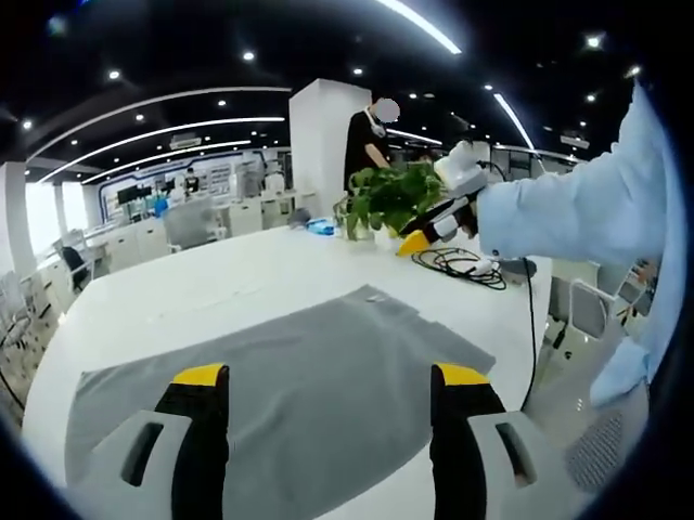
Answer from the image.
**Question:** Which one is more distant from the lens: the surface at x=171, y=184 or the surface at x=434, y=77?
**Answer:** The surface at x=171, y=184

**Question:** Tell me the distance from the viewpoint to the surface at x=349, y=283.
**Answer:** 0.57 metres

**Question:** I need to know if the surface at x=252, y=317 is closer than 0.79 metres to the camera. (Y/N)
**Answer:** Y

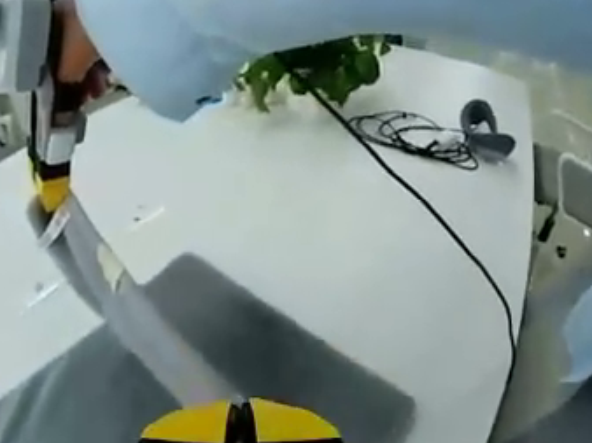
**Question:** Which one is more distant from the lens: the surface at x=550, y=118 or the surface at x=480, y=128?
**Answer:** The surface at x=550, y=118

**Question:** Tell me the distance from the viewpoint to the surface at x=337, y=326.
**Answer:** 0.43 metres

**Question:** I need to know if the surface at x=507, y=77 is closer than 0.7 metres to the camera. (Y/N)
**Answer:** N

